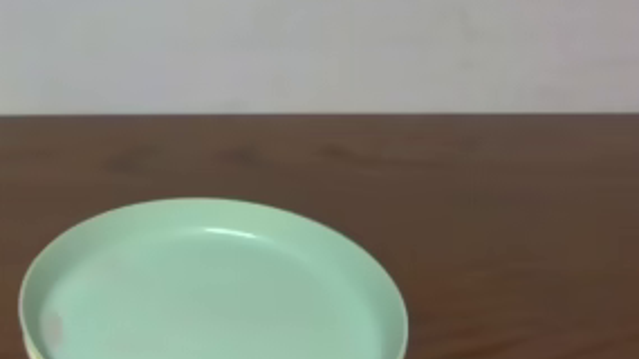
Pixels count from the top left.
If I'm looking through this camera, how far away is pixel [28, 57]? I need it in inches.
Estimated at 22.1 inches.
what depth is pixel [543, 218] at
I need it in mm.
534 millimetres or so.
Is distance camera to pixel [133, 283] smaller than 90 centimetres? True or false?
true
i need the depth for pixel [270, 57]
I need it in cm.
About 62.4 centimetres from the camera.
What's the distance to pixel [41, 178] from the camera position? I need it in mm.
491 millimetres.
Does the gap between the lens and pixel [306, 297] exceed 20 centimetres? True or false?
true
